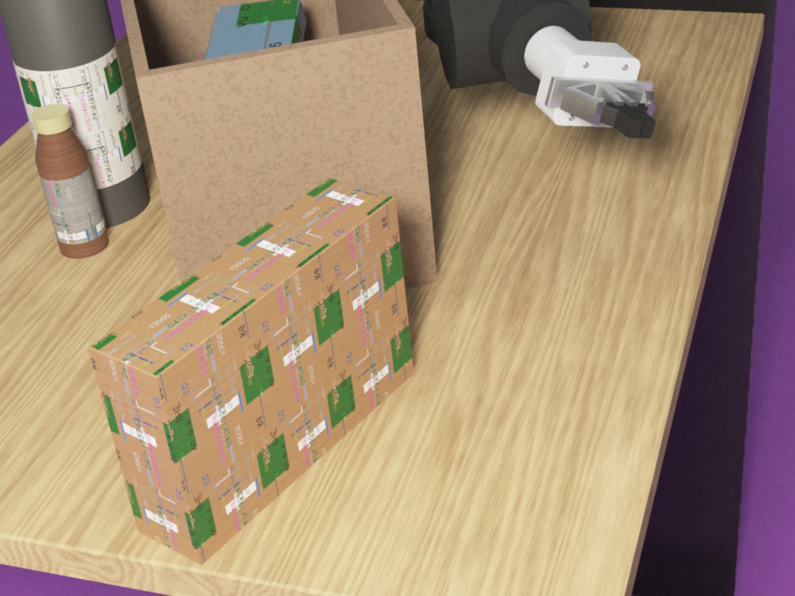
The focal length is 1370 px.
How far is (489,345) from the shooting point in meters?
1.023

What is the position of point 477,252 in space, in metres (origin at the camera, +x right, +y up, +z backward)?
(0.066, 0.038, -1.130)

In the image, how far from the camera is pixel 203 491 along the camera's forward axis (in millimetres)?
840

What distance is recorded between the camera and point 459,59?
109.7 cm

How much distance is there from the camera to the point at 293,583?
840mm

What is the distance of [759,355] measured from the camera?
250.9 cm

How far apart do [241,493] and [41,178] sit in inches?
15.93

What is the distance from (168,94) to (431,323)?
0.869ft

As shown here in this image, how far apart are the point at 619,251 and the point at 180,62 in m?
0.444

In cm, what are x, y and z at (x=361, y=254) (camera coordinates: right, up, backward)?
(-2.4, 2.9, -90.4)

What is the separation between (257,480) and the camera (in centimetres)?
88.2

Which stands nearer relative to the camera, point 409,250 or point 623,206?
point 409,250

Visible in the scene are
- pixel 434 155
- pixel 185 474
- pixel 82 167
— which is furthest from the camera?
pixel 434 155

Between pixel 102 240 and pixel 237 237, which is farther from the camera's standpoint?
pixel 102 240

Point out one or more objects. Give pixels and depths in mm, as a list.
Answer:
- bottle (68,184): 1138 mm

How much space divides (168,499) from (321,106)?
315mm

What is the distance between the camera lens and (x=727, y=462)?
6.100 feet

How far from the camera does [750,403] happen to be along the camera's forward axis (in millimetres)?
2399
